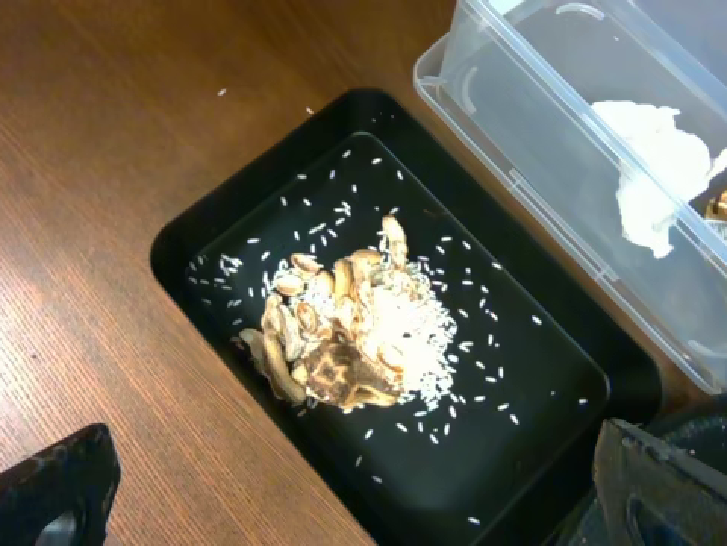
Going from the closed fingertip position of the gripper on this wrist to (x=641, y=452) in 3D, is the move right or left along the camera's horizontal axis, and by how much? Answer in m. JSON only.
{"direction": "right", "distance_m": 0.048}

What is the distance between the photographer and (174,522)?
285 millimetres

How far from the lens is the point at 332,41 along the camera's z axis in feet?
1.249

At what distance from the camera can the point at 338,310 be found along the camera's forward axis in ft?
1.037

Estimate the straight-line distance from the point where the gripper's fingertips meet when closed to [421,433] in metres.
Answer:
0.226

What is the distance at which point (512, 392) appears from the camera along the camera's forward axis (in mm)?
318

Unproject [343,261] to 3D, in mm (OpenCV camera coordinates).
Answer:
(-14, -8, 329)

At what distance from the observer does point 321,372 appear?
0.284 m

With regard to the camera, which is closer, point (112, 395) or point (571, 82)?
point (112, 395)

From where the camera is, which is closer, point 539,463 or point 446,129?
point 539,463

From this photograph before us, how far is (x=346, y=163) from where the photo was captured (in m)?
0.352

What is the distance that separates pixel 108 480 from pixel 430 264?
266 mm

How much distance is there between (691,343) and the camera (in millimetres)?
331

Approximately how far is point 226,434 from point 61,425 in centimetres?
10.0

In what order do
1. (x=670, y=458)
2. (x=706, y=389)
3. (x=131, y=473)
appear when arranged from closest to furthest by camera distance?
(x=670, y=458), (x=131, y=473), (x=706, y=389)

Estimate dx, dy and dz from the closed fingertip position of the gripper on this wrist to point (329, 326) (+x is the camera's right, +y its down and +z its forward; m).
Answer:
(-0.020, 0.000, 0.219)

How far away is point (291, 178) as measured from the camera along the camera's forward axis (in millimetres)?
343

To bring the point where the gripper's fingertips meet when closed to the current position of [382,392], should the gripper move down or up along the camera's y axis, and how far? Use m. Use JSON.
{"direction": "down", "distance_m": 0.040}

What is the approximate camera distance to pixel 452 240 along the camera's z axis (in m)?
0.342

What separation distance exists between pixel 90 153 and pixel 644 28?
437 millimetres

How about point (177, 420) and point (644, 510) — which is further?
point (177, 420)

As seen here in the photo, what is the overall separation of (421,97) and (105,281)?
0.847 ft

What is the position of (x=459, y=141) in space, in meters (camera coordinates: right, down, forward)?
(0.071, -0.096, 0.363)

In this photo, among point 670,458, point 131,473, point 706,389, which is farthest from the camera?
point 706,389

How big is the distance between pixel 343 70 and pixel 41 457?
0.352m

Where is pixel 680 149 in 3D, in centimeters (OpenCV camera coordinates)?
(21.3, -8.3, 32.9)

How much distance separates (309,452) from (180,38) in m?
0.316
